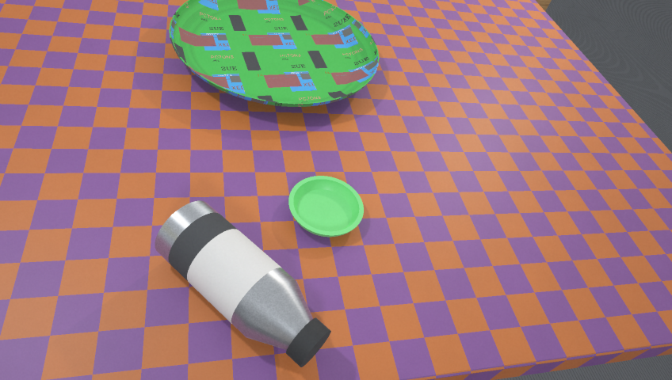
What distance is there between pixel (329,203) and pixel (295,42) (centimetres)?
25.2 cm
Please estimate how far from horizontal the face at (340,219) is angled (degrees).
0°
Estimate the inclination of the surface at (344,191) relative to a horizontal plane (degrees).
60°
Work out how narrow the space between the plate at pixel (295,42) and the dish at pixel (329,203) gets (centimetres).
8.6 cm
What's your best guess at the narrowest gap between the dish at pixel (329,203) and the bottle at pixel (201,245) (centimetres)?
5.2 cm
